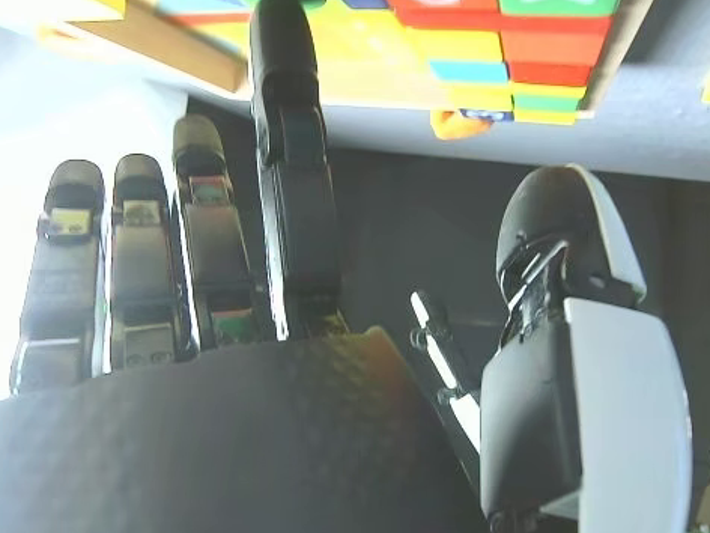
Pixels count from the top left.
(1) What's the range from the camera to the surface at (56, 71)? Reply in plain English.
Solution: I'd say 409 millimetres.
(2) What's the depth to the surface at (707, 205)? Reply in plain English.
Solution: It's roughly 835 millimetres from the lens.
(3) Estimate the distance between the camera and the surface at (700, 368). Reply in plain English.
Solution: The camera is 873 millimetres from the surface at (700, 368).
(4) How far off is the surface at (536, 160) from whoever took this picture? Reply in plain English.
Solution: Looks like 645 millimetres.
